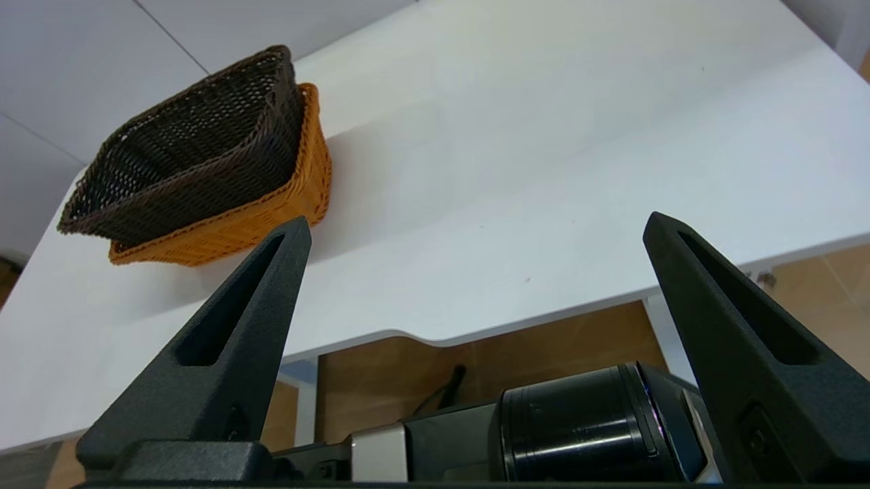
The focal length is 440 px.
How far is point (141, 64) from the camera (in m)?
0.82
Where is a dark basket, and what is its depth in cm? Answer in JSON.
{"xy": [184, 156], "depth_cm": 64.4}
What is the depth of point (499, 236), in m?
0.41
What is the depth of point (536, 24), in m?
0.58
